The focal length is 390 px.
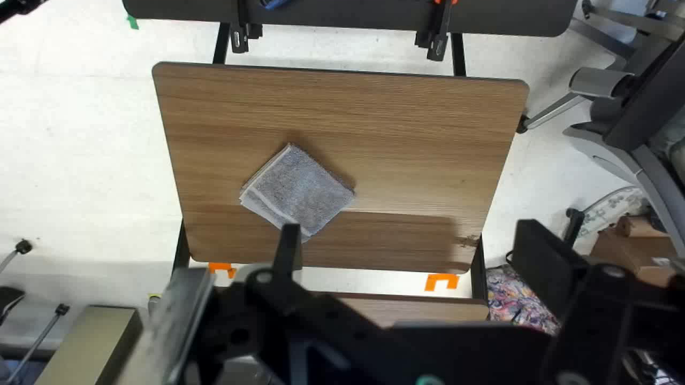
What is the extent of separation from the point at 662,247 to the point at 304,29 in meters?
1.567

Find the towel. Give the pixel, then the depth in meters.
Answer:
(302, 187), 0.725 meters

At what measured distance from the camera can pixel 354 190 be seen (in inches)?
30.02

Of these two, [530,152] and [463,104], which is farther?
[530,152]

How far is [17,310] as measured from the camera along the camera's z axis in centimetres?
214.8

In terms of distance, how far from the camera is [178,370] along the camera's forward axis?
8.0cm

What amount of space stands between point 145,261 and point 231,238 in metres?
1.302

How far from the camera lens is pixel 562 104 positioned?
44.99 inches

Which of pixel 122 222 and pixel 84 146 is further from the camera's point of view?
pixel 122 222

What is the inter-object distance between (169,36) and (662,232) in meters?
1.968

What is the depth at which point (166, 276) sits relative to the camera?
1.966 m

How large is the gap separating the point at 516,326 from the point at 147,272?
84.70 inches

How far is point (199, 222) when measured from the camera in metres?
0.829

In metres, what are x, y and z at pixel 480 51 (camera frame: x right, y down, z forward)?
(0.433, -0.451, 1.240)

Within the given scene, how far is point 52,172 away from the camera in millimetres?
1626

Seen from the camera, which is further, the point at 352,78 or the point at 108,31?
the point at 108,31

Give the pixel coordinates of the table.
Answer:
(402, 133)

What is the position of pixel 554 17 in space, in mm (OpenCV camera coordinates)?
(319, -267, 595)

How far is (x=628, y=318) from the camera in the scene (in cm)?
8.9
